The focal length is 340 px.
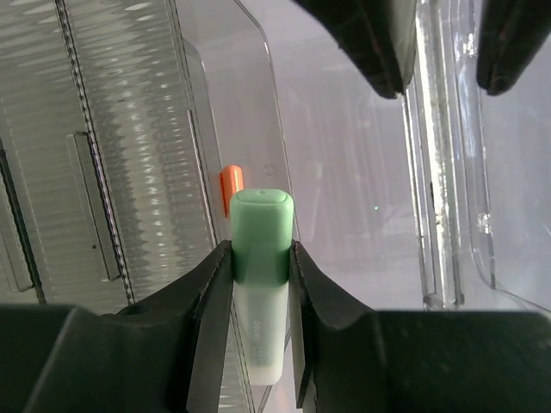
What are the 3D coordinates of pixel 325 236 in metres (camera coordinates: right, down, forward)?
(0.049, 0.024, 0.334)

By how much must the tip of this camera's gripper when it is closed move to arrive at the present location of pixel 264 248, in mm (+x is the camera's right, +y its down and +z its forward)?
(2, -2, -19)

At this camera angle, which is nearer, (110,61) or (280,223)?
(280,223)

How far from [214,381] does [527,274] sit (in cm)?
41.1

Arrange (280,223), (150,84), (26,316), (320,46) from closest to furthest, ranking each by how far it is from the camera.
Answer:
1. (26,316)
2. (280,223)
3. (150,84)
4. (320,46)

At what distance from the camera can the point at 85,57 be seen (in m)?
0.15

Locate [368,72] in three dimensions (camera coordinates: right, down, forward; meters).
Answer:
(0.018, -0.027, 0.066)

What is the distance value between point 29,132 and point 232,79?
0.18 metres

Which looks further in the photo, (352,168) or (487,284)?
(487,284)

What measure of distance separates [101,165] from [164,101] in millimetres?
42

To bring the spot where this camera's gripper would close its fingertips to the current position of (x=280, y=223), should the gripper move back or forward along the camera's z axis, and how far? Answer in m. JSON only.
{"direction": "back", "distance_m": 0.023}

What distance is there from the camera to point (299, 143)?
12.53 inches

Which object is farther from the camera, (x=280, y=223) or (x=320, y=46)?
(x=320, y=46)

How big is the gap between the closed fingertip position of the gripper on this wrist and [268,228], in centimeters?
2.5

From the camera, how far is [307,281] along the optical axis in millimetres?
97

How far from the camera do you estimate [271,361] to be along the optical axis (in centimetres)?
16.2

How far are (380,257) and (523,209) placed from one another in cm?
17.8

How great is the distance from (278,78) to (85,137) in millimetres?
203

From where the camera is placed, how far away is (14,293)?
174mm

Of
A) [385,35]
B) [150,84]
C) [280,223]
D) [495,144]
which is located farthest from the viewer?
[495,144]

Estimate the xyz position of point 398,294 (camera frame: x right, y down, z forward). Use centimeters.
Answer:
(12.6, 8.5, 34.5)

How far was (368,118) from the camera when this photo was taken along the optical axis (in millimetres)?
317

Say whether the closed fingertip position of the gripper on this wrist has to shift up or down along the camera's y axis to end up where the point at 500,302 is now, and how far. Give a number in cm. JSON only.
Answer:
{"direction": "down", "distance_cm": 8.8}

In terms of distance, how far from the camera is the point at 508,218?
0.37 metres

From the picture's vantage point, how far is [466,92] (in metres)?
0.35

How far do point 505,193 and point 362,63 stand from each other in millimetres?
389

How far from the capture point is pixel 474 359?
0.03m
